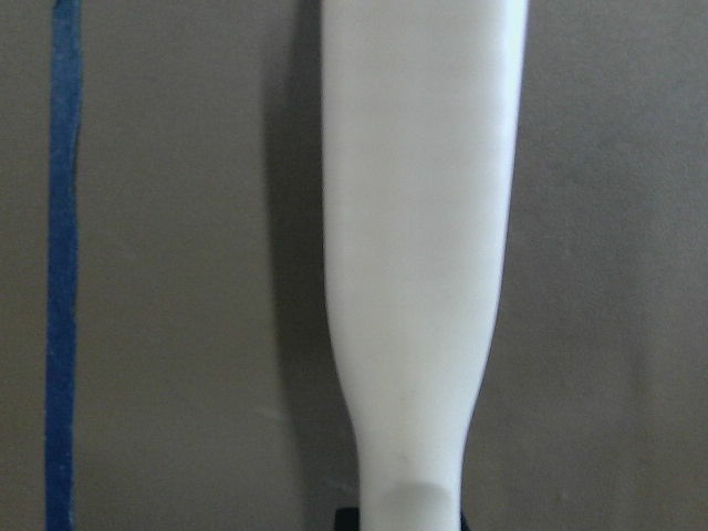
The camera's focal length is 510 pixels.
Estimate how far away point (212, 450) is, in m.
0.171
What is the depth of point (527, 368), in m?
0.168
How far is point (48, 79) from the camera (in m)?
0.162
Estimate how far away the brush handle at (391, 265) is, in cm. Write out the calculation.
True size ≈ 4.5 cm
Edges: (325, 265), (501, 265)
Apparent size = 501 - 325 = 176 px
Depth = focal length × true size / apparent size = 510 × 4.5 / 176 = 13.0 cm
